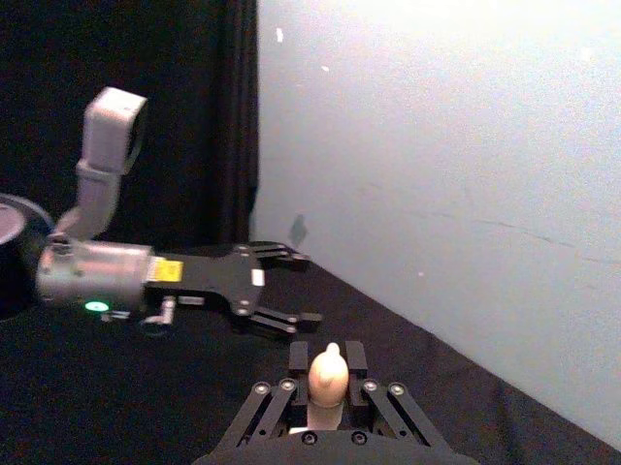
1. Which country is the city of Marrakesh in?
Morocco
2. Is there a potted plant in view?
No, there isn't.
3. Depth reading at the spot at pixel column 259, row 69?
90.0 centimetres, roughly.
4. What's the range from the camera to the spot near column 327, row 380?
The depth is 14.1 centimetres.
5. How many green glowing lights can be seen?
There is one green glowing light.
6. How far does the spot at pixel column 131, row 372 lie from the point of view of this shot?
The camera is 40.9 centimetres from the spot at pixel column 131, row 372.
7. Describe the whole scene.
A robot arm with a black two-fingered gripper reaches in from the left over a dark surface. Another gripper at the bottom edge holds a small pale object with a rounded top. A pale, scuffed wall or panel stands on the right, with black fabric behind the arm.
